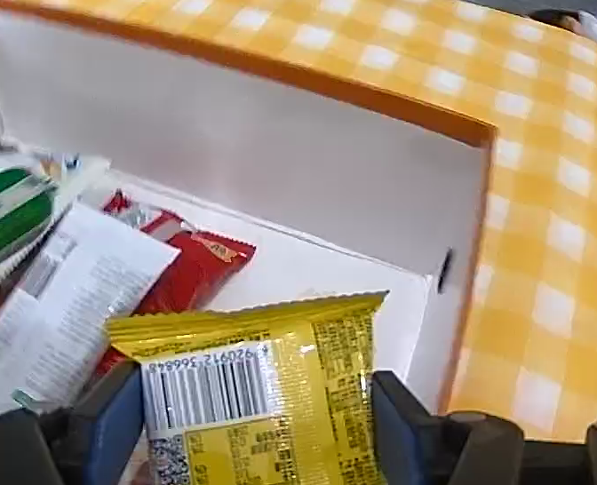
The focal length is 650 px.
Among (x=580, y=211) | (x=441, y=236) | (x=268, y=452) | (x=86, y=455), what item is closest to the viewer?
(x=86, y=455)

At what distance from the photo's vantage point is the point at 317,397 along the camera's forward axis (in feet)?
0.452

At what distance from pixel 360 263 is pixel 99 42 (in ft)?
0.614

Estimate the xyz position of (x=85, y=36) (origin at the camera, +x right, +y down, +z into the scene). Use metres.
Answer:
(-0.111, -0.108, 0.325)

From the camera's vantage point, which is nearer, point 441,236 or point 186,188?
point 441,236

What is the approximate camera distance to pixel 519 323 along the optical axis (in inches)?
14.17

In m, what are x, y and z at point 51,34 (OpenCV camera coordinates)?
(-0.133, -0.112, 0.330)

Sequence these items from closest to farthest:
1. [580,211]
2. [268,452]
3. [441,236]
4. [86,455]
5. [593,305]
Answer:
[86,455] → [268,452] → [441,236] → [593,305] → [580,211]

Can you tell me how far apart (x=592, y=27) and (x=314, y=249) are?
711mm

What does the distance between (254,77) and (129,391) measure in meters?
0.217

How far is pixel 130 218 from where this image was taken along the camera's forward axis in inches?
14.26

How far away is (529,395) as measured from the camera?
1.086 feet

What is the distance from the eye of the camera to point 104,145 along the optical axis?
0.383m

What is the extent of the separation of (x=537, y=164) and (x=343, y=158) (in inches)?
7.51

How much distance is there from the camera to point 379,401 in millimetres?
128

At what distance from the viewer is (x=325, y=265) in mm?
373

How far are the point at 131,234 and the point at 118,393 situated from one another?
0.194 metres

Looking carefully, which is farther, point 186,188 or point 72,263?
point 186,188

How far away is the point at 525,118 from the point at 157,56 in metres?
0.293

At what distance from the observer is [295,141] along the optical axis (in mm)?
333

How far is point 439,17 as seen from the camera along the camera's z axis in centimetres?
56.5

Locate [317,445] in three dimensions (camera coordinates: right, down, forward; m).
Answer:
(0.004, 0.042, 0.135)

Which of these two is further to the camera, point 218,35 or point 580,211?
point 218,35
